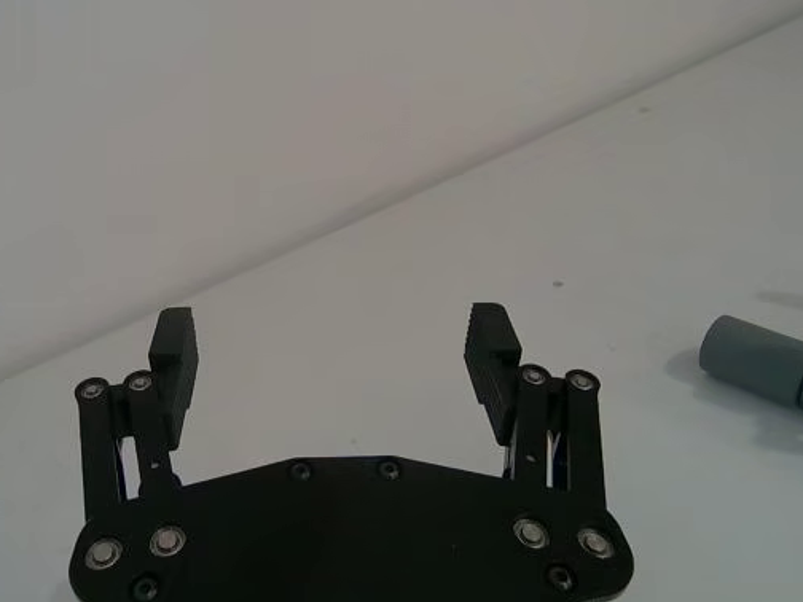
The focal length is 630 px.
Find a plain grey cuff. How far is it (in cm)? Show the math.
Pixel: (757, 365)
Opposite edges: (755, 396), (776, 332)
Size in the image = √((776 - 755)² + (396 - 332)²) = 67 px
Actual size ≈ 3.1 cm
Distance = focal length × actual size / size in the image = 630 × 3.1 / 67 = 29.1 cm
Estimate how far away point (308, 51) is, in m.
0.429
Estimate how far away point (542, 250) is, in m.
0.426
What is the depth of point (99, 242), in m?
0.410
